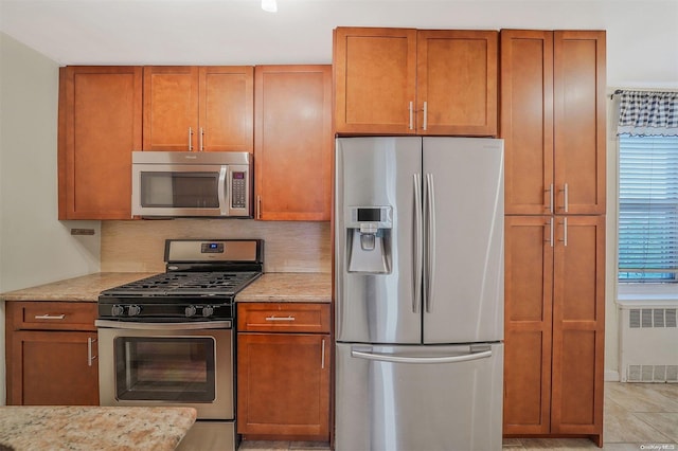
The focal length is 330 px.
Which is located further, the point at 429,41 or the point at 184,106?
the point at 184,106

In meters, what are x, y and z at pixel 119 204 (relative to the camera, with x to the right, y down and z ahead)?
(-1.53, -0.14, 2.33)

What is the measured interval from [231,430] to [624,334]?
3100mm

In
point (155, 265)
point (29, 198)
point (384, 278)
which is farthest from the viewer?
point (155, 265)

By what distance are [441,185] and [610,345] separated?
2352 millimetres

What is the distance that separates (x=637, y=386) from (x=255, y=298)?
313cm

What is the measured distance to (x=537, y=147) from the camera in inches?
75.9

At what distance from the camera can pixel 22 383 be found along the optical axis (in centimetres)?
194

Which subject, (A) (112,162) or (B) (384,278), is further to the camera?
(A) (112,162)

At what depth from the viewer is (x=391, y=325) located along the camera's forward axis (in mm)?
1757

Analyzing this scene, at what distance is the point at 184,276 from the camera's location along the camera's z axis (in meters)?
2.38

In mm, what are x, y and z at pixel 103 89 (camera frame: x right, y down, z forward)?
(-1630, -942, 2309)

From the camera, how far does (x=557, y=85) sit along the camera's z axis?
6.34 feet

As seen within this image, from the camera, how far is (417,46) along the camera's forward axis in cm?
188

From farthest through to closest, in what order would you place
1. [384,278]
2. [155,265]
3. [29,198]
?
[155,265] → [29,198] → [384,278]

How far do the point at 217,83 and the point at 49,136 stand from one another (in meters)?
1.17

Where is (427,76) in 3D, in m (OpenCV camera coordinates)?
(0.50, -0.84, 1.89)

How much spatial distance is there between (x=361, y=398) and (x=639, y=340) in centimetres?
256

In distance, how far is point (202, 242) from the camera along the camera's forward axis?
2.56 m

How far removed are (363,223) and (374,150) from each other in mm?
389

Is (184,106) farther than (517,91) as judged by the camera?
Yes

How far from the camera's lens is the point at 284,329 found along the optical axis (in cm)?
191

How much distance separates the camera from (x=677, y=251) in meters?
2.89
